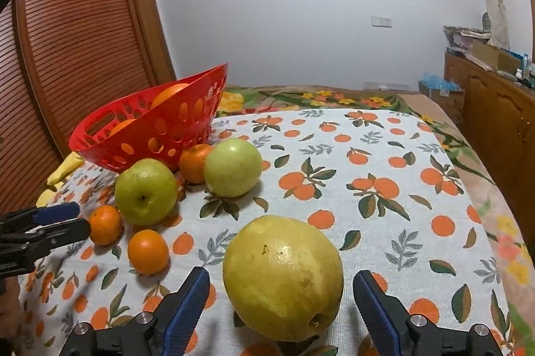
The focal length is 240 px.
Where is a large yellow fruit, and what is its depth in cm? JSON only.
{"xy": [284, 276], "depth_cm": 9.1}
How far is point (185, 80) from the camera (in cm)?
33.8
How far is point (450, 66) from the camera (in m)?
1.332
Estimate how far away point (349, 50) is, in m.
1.630
